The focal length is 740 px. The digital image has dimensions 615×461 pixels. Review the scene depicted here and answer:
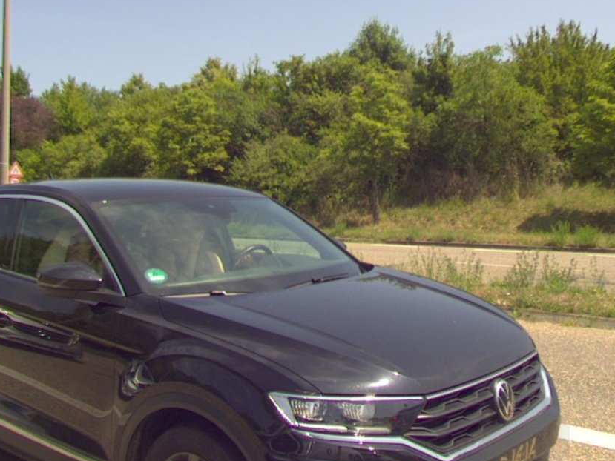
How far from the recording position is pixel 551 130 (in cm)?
2988

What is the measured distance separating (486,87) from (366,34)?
13.3m

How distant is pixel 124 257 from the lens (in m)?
5.21

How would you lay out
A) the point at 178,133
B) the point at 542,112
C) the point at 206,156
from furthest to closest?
the point at 206,156, the point at 178,133, the point at 542,112

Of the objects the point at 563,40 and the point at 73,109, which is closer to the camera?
the point at 563,40

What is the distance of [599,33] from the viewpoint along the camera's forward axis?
32.8 m

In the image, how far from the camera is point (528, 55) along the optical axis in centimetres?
3363

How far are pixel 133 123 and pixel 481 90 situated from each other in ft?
64.2

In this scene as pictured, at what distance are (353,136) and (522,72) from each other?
26.3 ft

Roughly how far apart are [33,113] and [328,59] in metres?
22.5

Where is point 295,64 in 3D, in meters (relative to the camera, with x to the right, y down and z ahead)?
(-0.57, -8.06, 36.35)

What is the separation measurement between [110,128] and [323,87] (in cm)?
1535

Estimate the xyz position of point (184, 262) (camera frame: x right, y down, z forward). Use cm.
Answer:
(-72, 18, 433)

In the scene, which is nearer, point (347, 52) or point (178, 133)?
point (178, 133)

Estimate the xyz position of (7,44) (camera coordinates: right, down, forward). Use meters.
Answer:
(-7.24, -4.38, 17.51)

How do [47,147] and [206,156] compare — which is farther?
[47,147]

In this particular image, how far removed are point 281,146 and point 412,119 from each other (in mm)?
6421

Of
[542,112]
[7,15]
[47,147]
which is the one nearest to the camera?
[7,15]

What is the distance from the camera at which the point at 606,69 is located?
85.8 feet

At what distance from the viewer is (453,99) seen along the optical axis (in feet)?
99.6

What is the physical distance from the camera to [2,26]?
57.0 ft

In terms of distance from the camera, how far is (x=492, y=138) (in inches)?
1170

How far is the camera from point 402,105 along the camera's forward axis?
29.5 meters
